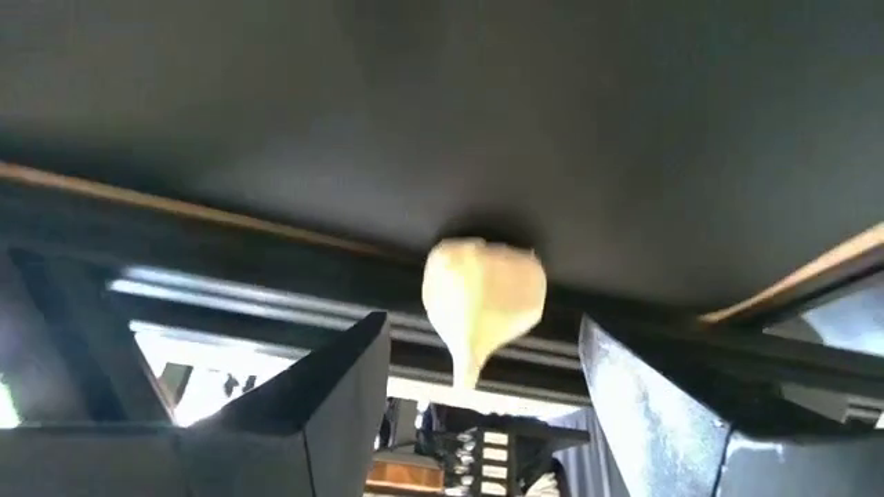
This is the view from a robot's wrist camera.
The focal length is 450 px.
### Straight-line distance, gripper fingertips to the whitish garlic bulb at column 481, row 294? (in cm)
0.9 centimetres

